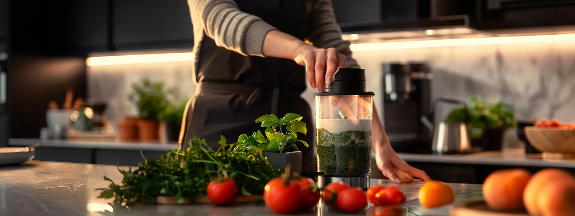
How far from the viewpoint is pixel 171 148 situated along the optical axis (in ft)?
9.15

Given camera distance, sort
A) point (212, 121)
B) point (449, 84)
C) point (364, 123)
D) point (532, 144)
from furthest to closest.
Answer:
1. point (449, 84)
2. point (532, 144)
3. point (212, 121)
4. point (364, 123)

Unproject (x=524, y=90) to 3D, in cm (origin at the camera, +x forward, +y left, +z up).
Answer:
(269, -117, 9)

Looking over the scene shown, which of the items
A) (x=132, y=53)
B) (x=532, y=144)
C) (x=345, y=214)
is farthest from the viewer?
(x=132, y=53)

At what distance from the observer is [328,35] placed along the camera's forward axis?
159cm

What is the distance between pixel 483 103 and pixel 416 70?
0.35 m

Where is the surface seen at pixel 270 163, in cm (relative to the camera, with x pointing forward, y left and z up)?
(99, 3, -10)

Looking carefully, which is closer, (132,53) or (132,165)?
(132,165)

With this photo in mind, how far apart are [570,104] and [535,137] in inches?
23.7

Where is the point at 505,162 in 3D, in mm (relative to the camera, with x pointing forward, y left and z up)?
(2074, -836, -208)

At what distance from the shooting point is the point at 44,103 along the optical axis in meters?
3.69

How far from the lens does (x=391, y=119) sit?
8.80 ft

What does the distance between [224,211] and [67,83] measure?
11.2 feet

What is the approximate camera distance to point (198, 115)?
152cm

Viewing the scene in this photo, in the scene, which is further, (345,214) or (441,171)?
(441,171)

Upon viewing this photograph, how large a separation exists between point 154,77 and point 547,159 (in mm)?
2518

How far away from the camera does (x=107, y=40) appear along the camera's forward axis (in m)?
3.45

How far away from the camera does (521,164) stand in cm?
206

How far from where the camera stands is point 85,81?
3980 mm

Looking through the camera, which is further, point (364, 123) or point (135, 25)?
point (135, 25)

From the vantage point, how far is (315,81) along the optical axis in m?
1.00

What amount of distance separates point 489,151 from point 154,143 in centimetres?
173

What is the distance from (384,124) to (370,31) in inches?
18.9
